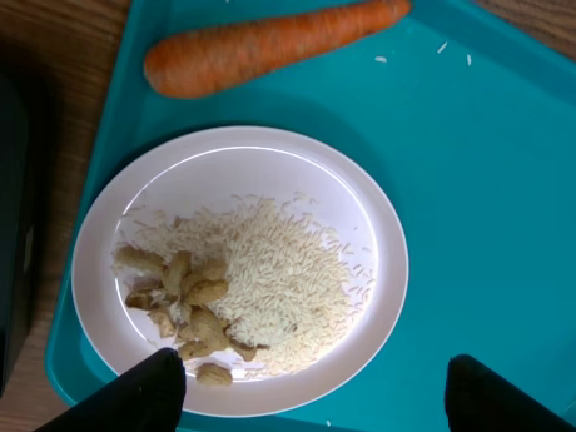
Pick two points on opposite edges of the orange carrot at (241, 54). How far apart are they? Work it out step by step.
Physical span ≈ 11.7 cm
Opposite edges: (146, 73), (393, 24)
Span in the image = √((393 - 146)² + (73 - 24)²) = 252 px
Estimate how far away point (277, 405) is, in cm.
26.8
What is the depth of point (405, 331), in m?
0.286
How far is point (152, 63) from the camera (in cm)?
17.3
